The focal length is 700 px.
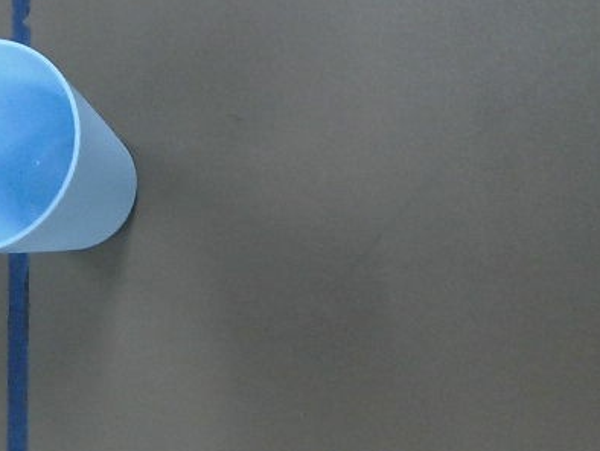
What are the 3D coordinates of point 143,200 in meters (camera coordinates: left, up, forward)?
(0.071, 0.012, 0.320)

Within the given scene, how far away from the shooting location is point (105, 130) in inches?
10.94

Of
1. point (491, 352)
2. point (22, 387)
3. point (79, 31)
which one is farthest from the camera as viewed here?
point (79, 31)

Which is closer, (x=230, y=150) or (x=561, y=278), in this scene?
(x=561, y=278)

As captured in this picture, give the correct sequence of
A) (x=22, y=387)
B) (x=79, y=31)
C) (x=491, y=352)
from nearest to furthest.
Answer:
(x=491, y=352) → (x=22, y=387) → (x=79, y=31)

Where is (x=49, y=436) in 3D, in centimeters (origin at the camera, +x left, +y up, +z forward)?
(11.1, -9.3, 31.0)

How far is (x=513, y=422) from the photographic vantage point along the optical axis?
286mm

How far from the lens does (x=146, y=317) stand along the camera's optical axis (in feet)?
1.02

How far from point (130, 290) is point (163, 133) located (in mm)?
73

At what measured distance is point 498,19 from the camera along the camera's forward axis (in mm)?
309

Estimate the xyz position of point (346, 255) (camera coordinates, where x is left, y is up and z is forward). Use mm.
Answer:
(-20, -13, 304)

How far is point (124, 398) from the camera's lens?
308 millimetres

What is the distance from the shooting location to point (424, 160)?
1.001 feet

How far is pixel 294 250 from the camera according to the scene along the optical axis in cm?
30.8

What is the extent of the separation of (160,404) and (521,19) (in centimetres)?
22.9

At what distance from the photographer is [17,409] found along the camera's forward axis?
1.029ft

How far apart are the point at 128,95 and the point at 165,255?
0.08 meters

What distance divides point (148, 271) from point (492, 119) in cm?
16.5

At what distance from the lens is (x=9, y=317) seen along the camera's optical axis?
32.0cm

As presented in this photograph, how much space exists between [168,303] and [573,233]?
0.17m

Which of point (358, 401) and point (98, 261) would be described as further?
point (98, 261)

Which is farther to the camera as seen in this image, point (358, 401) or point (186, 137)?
point (186, 137)

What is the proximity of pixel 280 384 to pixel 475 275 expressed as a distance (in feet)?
0.31
